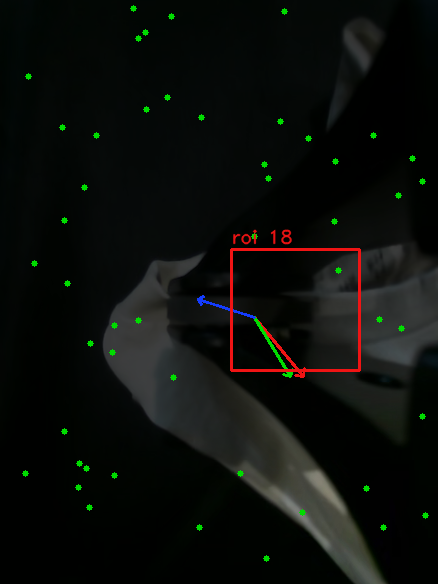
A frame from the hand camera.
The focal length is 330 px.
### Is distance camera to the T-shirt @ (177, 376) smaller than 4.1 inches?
no

